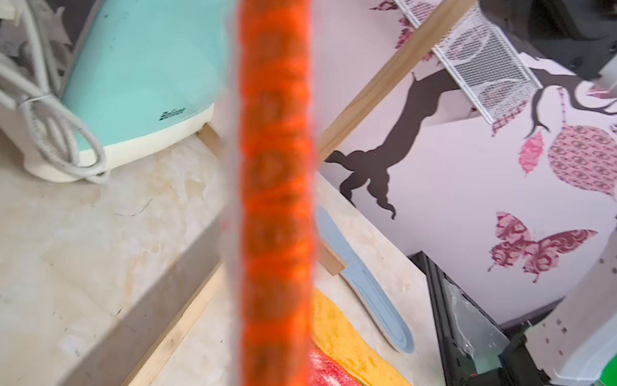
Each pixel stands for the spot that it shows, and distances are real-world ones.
[INFO] the spot at pixel <546, 109>–the spot at pixel <493, 208> distance: 195mm
[INFO] measured depth of the spot at pixel <366, 147>: 749mm
[INFO] measured distance the spot at pixel <456, 95> to the spot at pixel <183, 194>: 528mm
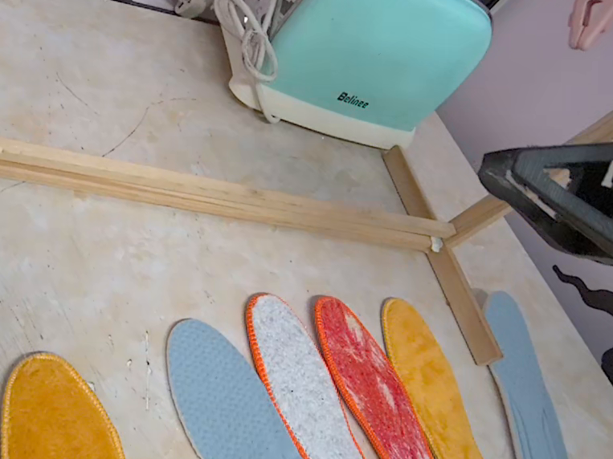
[INFO] the spot at pixel <320, 209>–the spot at pixel <326, 295> distance: 80mm
[INFO] measured depth of the spot at pixel <326, 295>: 560mm
[INFO] measured distance the spot at pixel <515, 313> to the spot at pixel <350, 30>: 358mm
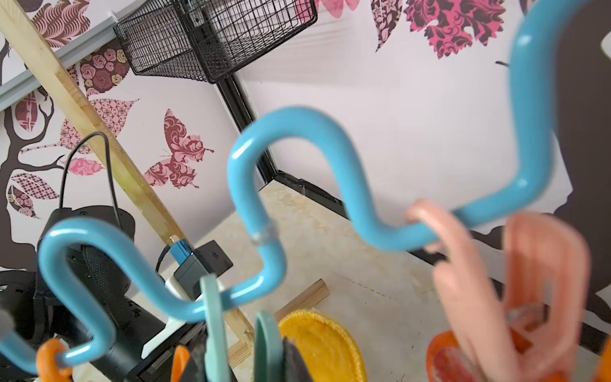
[INFO] the spot at pixel <360, 37>–the spot at pixel <203, 191> distance: 496mm
[INFO] measured depth of the spot at pixel <203, 191>: 734mm
[INFO] measured distance the spot at pixel <397, 21> to the spot at pixel <582, 227>: 257mm
